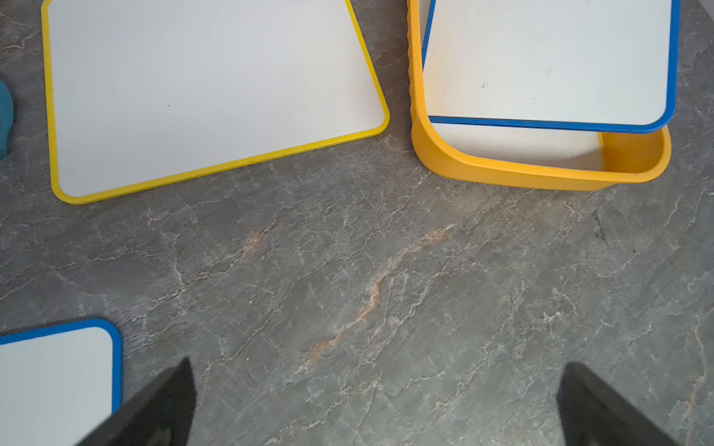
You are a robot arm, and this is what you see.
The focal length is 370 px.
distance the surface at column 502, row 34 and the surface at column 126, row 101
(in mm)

roughly 345 millimeters

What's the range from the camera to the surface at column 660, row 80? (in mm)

I'd estimate 275 millimeters.

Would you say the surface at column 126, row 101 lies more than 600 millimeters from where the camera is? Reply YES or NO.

NO

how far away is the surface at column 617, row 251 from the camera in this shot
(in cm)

Depth: 37.9 centimeters.

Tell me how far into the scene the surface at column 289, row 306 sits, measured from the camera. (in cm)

Depth: 32.1 centimeters.

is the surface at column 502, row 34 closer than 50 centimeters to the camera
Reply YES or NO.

YES

